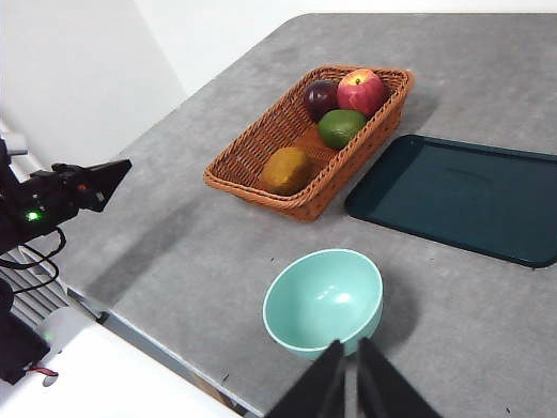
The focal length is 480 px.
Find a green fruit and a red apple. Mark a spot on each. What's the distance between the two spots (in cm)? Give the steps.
Green fruit: at (338, 125), depth ~ 65.3 cm
Red apple: at (362, 93), depth ~ 66.7 cm
Offset in the image plane ~ 5.8 cm
Depth offset = 66.7 - 65.3 = 1.4 cm
Total distance = sqrt(offset in the image plane**2 + depth offset**2) = sqrt(5.8**2 + 1.4**2) = 6.0 cm
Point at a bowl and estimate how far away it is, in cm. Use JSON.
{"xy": [324, 298], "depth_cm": 49.9}
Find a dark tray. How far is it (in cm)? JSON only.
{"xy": [512, 205], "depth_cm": 53.8}
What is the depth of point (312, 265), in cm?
48.7
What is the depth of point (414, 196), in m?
0.594
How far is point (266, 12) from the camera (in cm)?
120.0
